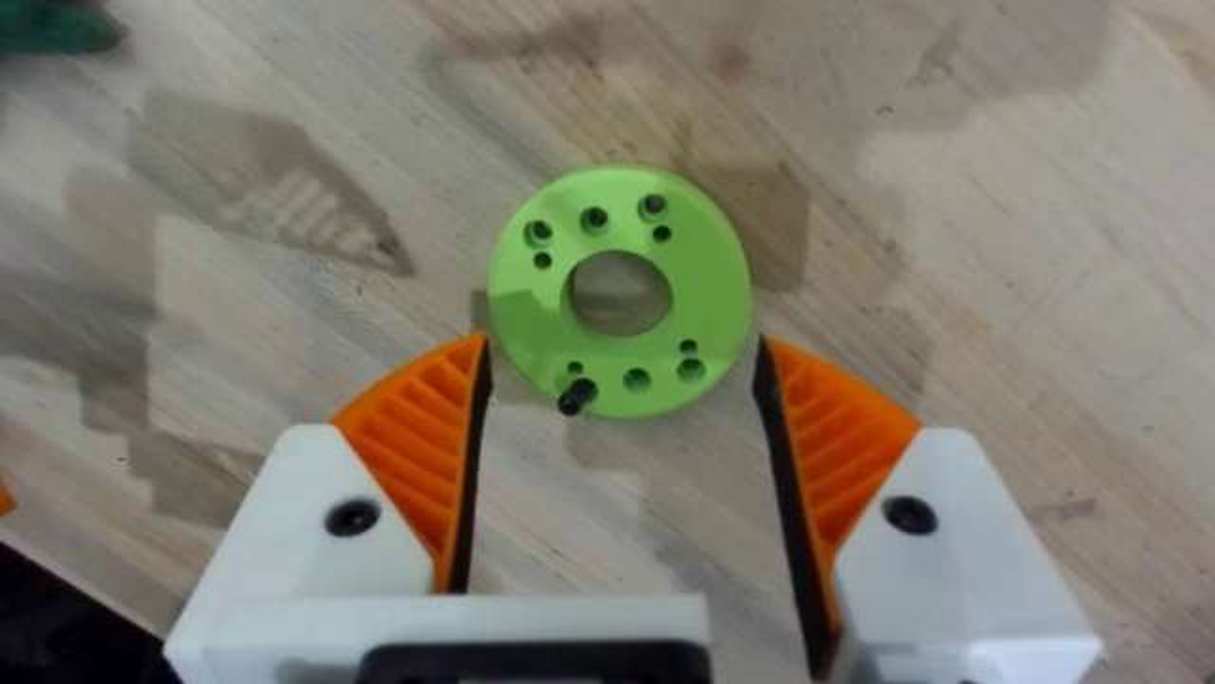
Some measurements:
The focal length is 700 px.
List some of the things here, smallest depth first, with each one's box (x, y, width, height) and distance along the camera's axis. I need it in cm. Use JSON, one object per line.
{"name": "black screw", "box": [325, 498, 55, 40], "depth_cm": 10.2}
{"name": "green round disc", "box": [488, 165, 264, 253], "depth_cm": 22.9}
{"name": "black screw", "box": [556, 378, 42, 38], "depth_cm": 25.0}

